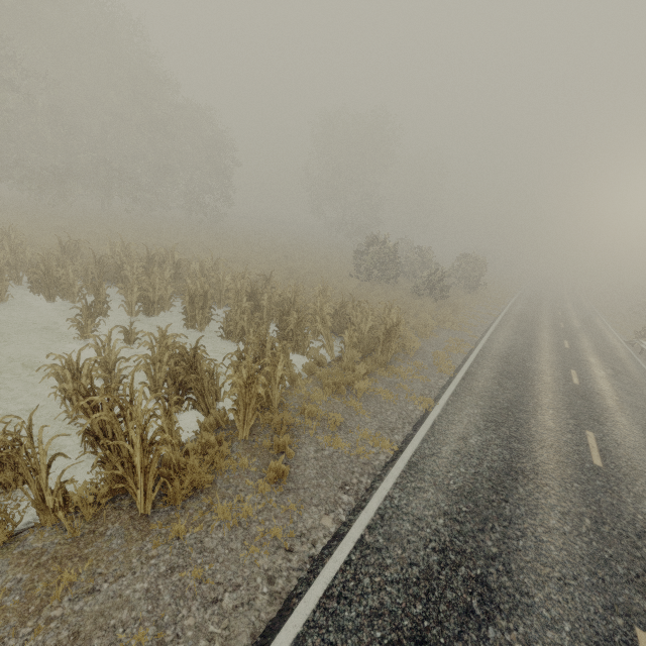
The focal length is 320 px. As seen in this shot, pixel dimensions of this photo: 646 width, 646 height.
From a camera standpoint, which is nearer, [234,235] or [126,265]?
[126,265]

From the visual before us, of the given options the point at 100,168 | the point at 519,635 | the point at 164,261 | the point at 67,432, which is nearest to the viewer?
the point at 519,635

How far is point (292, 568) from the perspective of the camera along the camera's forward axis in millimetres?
4391

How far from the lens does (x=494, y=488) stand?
626 cm

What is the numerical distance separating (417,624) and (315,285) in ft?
56.1

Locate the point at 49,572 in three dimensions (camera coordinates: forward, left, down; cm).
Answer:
(384, 325, 297)

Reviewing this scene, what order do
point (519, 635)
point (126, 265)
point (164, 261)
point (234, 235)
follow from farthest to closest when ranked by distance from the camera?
point (234, 235), point (164, 261), point (126, 265), point (519, 635)

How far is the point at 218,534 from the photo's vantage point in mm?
4648

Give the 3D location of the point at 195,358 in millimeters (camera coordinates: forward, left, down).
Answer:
(7402, 2926, 821)

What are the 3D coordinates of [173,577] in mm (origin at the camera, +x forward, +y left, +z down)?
(4035, 1873, 3184)

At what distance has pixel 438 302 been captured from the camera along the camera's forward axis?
22.0m

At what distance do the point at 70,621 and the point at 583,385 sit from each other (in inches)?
611

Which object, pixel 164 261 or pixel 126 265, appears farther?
pixel 164 261

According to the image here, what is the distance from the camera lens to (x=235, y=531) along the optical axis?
15.5ft

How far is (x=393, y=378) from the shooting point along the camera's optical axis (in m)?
10.4

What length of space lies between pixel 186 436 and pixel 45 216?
86.3ft

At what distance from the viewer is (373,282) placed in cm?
2325

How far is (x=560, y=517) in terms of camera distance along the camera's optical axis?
5.84 m

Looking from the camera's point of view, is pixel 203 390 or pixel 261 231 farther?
pixel 261 231

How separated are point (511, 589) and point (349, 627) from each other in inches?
94.0

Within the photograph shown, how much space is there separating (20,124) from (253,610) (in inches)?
1277
